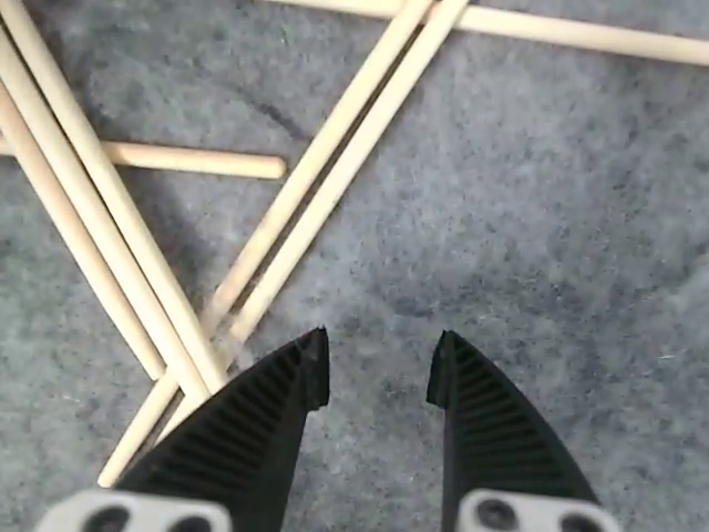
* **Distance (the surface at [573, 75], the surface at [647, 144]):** 0.028 meters
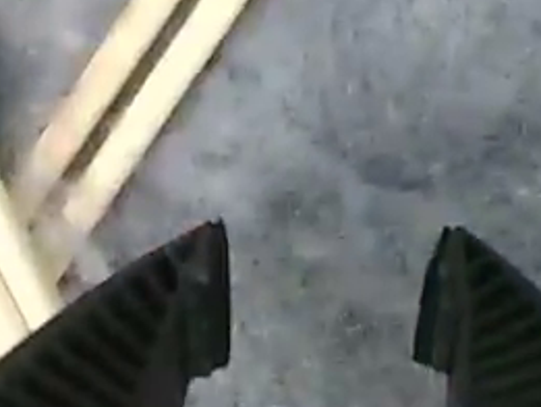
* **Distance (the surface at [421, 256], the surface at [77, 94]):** 0.058 meters
